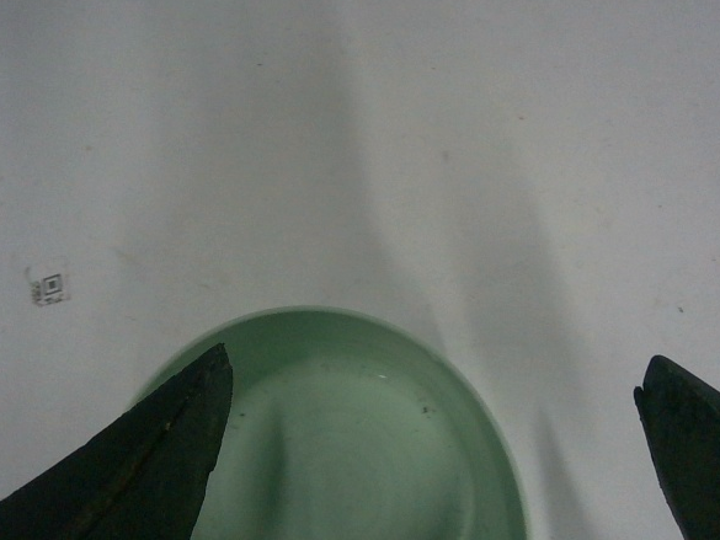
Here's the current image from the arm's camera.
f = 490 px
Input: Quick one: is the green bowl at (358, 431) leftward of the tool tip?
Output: Yes
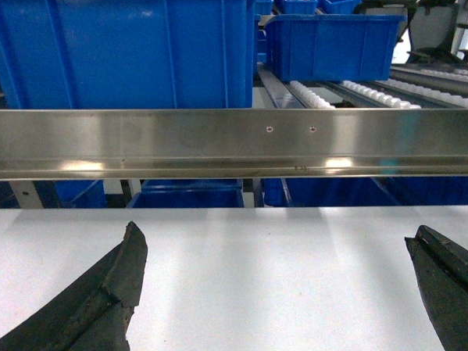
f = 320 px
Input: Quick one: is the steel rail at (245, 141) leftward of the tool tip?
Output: Yes
